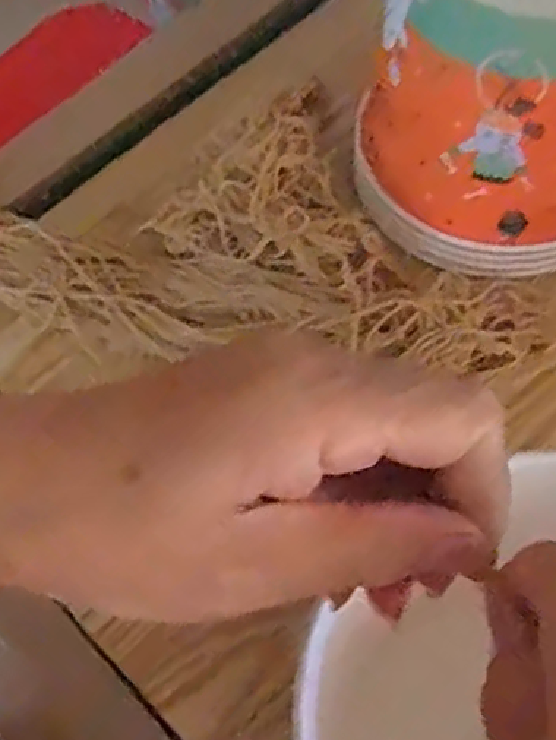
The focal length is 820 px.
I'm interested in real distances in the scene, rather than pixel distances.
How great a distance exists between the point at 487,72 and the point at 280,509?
0.25m

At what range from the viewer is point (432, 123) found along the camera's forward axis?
391mm

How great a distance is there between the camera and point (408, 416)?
0.18 metres

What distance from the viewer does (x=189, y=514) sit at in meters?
0.18

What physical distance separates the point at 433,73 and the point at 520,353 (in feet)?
0.48

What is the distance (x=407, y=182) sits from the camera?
0.43 metres

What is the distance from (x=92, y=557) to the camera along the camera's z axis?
0.588ft

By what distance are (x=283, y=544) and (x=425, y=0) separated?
0.883 feet

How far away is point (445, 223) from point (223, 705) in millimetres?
262

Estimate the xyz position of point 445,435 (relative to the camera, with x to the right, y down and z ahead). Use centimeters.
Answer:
(3.7, 1.5, 18.2)

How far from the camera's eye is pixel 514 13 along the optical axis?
33.6 cm

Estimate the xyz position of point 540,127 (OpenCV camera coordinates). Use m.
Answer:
(0.117, -0.108, 0.365)

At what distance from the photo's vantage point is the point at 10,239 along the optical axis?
1.510ft

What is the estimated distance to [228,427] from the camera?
0.18m

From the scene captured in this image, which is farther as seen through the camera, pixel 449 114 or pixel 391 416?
pixel 449 114

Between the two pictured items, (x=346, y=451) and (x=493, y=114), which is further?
(x=493, y=114)

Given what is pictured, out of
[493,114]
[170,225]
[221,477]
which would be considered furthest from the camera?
[170,225]

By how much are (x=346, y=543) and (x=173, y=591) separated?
40 mm

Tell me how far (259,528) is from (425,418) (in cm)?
4.4

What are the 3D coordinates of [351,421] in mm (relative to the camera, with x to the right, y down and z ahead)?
(16, 11, 174)

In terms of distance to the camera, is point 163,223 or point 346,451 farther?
point 163,223

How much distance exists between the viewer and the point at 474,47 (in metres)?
0.35

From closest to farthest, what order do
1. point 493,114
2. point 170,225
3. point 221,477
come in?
point 221,477, point 493,114, point 170,225
